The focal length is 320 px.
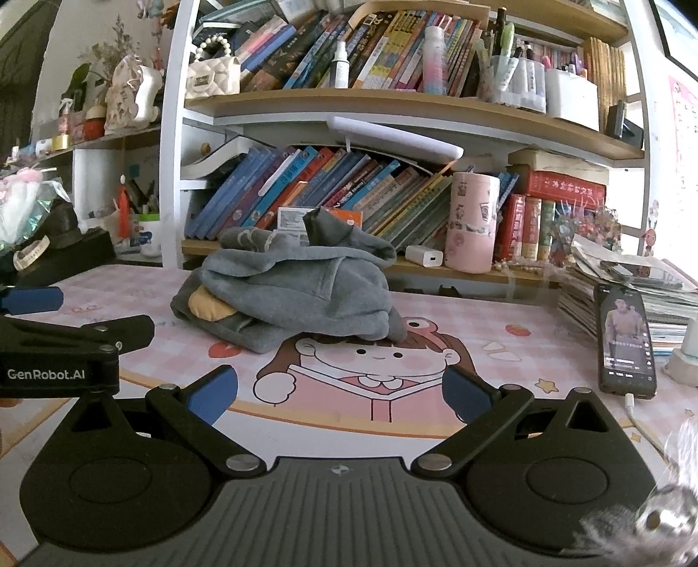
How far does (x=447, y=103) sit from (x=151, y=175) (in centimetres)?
85.8

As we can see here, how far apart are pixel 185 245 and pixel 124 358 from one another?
0.375 meters

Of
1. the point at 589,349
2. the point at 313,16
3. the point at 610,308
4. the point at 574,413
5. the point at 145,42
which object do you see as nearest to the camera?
the point at 574,413

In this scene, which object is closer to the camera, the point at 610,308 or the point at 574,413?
the point at 574,413

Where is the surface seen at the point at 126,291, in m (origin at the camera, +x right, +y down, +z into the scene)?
(-0.338, 0.001, 0.447)

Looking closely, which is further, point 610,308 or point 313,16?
point 313,16

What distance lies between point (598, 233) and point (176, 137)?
2.703ft

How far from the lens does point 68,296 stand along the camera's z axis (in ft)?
1.323

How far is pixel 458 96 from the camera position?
507 mm

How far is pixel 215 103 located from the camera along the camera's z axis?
0.503 metres

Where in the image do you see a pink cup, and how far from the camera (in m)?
(473,223), 0.484 m

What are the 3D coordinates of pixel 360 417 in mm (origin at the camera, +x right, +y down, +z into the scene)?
(17, 93, 227)

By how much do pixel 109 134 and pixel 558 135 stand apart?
38.64 inches

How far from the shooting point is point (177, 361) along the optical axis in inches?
10.98

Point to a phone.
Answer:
[625,345]

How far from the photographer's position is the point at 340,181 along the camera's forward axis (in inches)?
22.82

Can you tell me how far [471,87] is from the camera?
50.2cm

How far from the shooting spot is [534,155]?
1.633ft

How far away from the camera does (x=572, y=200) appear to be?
1.691ft
